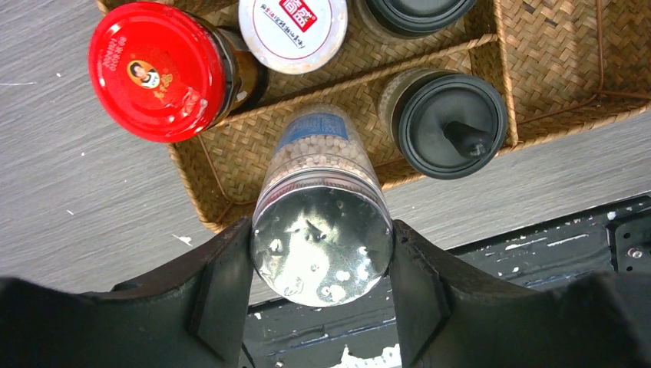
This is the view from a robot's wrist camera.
Tell me how far into the scene the black-capped shaker at 449,127 sits, measured from the camera.
Options: 12 centimeters | 18 centimeters | 8 centimeters | 6 centimeters
18 centimeters
need distance the black-capped shaker at 449,127 to point 318,72
Options: 25 centimeters | 5 centimeters | 8 centimeters | 14 centimeters
14 centimeters
Estimate depth: point 34,151.
Options: 53 centimeters | 11 centimeters | 32 centimeters | 19 centimeters
32 centimeters
What distance is there between point 133,83 and point 351,204?
Options: 12 centimeters | 40 centimeters | 22 centimeters
12 centimeters
